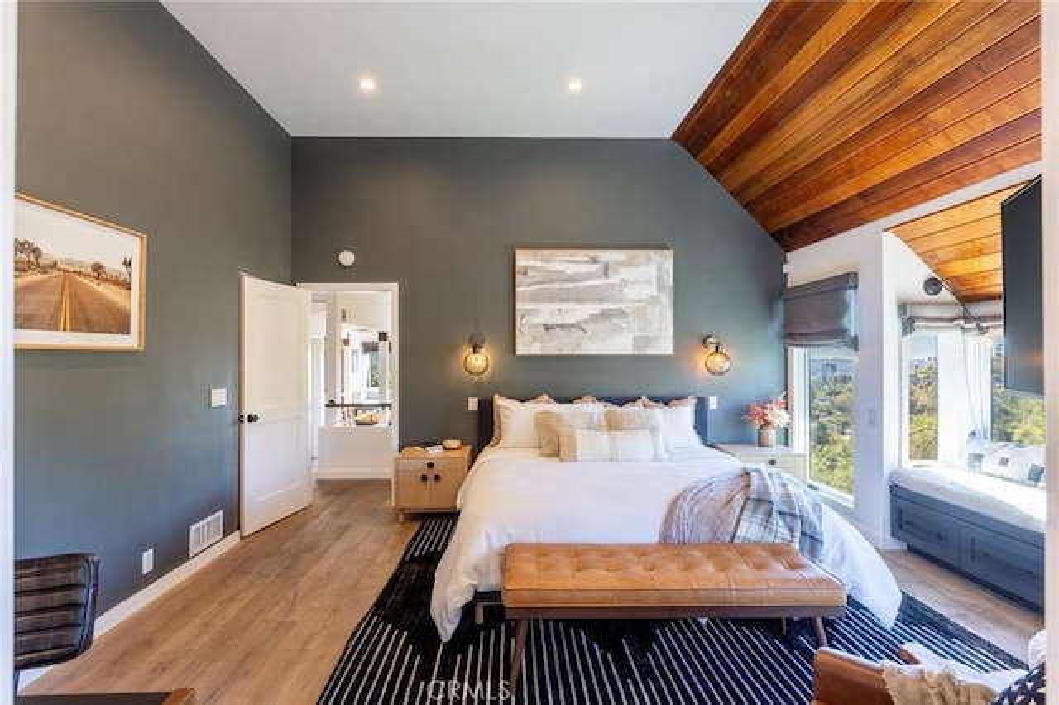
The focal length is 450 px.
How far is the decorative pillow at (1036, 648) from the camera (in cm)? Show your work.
Opposite edges: (1037, 632), (1036, 666)
Physical size ≈ 9.9 cm
Apparent size = √((1037 - 1036)² + (666 - 632)²) = 34 px
Depth = focal length × physical size / apparent size = 450 × 9.9 / 34 = 131.0 cm
